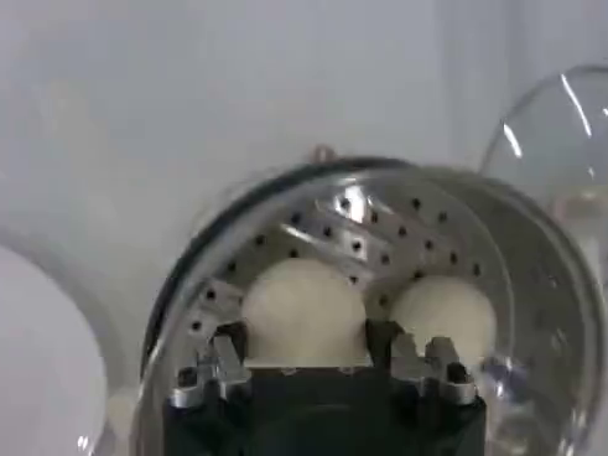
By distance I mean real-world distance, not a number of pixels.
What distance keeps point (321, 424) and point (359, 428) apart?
10mm

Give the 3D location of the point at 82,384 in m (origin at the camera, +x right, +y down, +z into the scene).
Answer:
(-0.212, 0.150, 0.373)

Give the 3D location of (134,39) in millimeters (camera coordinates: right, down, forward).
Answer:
(-151, -167, 352)

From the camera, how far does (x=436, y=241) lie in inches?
11.93

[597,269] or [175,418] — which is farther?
[597,269]

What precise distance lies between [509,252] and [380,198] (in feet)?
0.355

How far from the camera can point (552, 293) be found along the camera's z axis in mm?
284

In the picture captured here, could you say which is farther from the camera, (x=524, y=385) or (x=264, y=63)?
(x=264, y=63)

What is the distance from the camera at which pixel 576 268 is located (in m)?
0.250

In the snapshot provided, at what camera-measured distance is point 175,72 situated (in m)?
0.366

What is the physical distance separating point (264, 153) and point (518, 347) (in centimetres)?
28.1

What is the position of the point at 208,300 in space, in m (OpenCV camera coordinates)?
(-0.063, 0.048, 0.264)

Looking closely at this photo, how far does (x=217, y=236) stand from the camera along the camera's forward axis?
0.232m

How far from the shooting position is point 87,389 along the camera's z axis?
374mm

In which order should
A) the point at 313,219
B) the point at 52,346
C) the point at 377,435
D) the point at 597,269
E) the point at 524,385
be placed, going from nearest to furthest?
the point at 377,435 → the point at 313,219 → the point at 524,385 → the point at 52,346 → the point at 597,269

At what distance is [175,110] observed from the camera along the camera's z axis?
1.220 ft

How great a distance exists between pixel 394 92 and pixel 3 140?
37.2cm

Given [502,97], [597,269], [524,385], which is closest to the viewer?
[524,385]

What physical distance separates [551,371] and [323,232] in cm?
19.8

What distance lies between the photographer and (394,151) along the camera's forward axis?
1.445 feet

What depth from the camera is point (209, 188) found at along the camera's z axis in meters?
0.393

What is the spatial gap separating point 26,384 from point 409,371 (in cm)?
39.4

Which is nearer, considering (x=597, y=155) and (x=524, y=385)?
(x=524, y=385)
